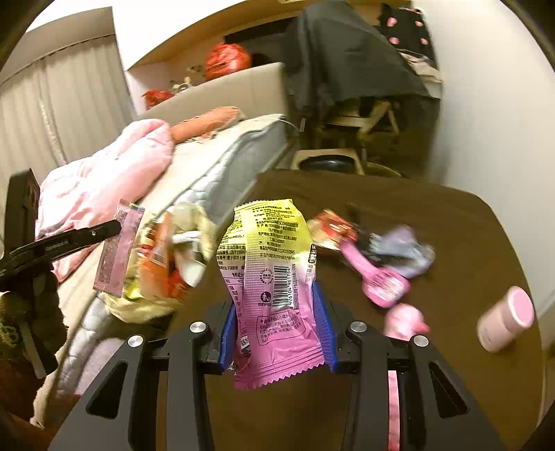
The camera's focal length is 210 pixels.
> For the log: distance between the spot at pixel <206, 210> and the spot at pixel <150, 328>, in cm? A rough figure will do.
Roughly 36 centimetres
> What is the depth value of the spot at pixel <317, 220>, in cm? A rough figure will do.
Roughly 29 centimetres
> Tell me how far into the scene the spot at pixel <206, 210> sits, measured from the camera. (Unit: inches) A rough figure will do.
Roughly 22 inches
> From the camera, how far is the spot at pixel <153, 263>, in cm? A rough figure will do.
Roughly 27 centimetres
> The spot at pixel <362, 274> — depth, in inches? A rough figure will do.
Roughly 9 inches
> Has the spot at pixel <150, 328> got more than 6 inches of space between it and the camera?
Yes
